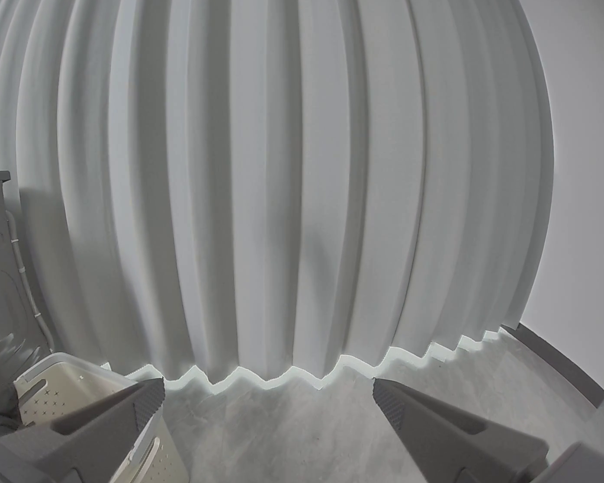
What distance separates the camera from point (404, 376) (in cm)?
81.1

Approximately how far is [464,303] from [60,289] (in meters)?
1.624

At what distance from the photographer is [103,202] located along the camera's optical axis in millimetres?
547

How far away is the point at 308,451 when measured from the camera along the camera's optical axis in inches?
19.32

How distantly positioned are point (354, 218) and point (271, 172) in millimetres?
282

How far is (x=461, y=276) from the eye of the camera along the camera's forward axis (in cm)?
84.7

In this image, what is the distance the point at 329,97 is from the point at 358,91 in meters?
0.097

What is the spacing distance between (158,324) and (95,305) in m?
0.243

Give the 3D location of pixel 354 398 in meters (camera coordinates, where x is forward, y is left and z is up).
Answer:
(0.703, -0.210, -0.559)

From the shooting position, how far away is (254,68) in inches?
20.96

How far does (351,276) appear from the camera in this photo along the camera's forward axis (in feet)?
2.450

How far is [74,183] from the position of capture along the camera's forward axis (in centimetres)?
45.9

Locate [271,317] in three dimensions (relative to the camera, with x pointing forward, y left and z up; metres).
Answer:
(0.685, 0.092, -0.242)

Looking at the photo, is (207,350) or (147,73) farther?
(207,350)

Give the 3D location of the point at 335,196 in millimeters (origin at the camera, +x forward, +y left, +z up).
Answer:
(642, -97, 126)

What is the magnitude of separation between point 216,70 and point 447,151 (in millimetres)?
771

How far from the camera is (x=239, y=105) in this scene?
0.576 metres

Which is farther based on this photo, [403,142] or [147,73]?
[403,142]

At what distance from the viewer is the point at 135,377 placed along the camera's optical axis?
646mm

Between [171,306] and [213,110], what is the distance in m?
0.619

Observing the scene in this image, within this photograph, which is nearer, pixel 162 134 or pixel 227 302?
pixel 162 134
